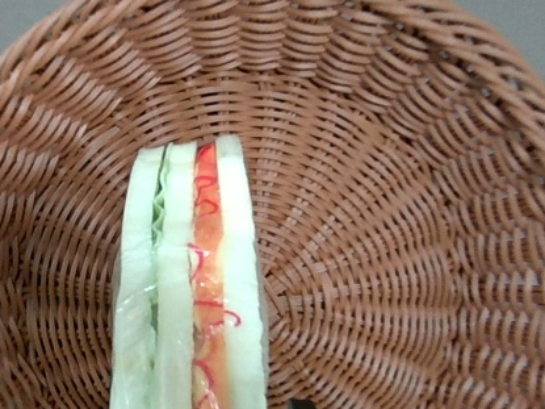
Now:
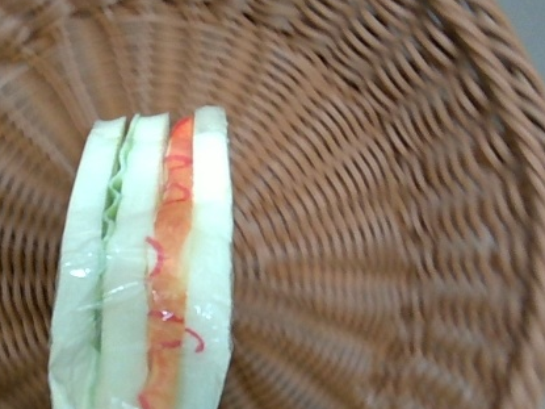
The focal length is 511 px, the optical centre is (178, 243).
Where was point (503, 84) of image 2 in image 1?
out of view
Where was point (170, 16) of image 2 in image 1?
[244, 83]
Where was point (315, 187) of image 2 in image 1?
[375, 231]
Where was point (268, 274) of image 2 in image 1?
[333, 308]
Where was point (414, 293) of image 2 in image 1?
[462, 322]
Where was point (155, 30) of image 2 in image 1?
[231, 96]
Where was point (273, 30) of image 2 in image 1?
[335, 94]
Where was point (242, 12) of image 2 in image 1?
[308, 79]
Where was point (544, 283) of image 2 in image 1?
out of view
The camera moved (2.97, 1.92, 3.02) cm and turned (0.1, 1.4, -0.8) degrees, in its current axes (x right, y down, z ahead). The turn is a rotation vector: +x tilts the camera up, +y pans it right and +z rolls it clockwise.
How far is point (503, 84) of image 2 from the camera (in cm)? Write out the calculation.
In image 1: out of view, so can't triangulate
Depth ~ 17.3 cm
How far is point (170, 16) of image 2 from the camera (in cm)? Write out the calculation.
In image 1: (244, 83)
Lens distortion: small
Corrected for the turn = (244, 83) rotated by (-0.1, -1.4, 0.8) degrees = (234, 85)
Parallax in y = 85 - 16 = 69 px
Pixels from centre = 85 - 243 = -158 px
Depth = (focal length * move down - pixels from centre * move ahead) / parallax = (511 * 1.92 - (-158) * 3.02) / 69 = (981.12 - (-477.16)) / 69 = 1458.28 / 69 = 21.1 cm
